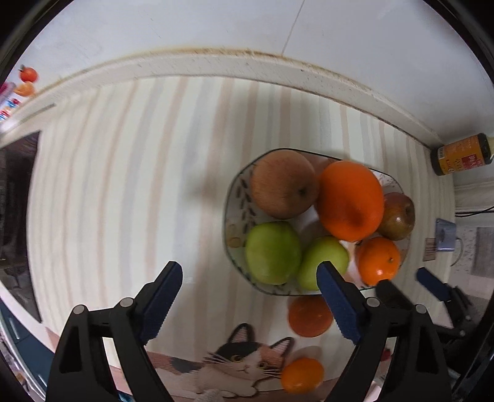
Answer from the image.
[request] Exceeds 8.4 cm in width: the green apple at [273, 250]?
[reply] no
